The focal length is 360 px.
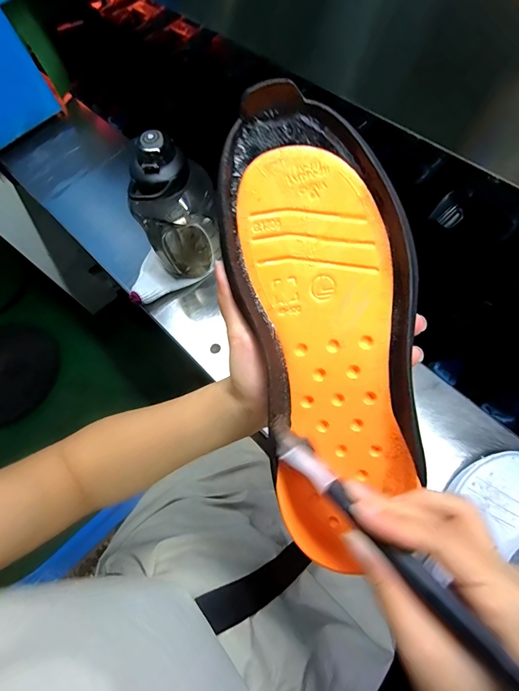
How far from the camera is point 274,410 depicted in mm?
235

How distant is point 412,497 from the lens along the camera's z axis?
0.667 ft

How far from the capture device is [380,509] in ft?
0.609

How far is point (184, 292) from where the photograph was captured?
619 mm

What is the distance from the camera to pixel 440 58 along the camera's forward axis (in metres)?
0.546

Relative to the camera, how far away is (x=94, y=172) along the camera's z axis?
778 millimetres

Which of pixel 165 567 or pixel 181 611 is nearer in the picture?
pixel 181 611

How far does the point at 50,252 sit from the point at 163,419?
0.976 meters

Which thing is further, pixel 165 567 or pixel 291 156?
pixel 165 567

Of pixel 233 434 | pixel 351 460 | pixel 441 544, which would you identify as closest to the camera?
pixel 441 544

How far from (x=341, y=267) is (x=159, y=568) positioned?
327 millimetres

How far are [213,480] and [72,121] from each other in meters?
0.927

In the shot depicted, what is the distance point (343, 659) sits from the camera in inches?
15.29

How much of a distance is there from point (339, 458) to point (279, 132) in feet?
0.701

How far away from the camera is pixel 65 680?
0.536 ft

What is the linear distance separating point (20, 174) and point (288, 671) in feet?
3.223

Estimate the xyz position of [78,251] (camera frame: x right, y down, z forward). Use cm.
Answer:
(-54.8, -28.5, 108.4)

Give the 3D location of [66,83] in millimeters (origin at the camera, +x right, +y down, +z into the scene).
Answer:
(-484, -658, 898)

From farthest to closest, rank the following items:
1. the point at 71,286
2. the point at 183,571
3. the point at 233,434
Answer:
the point at 71,286, the point at 183,571, the point at 233,434

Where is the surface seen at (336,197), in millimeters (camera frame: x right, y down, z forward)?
(48, -93, 223)

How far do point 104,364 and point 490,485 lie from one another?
4.453 ft

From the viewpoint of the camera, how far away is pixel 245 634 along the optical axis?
0.314 meters
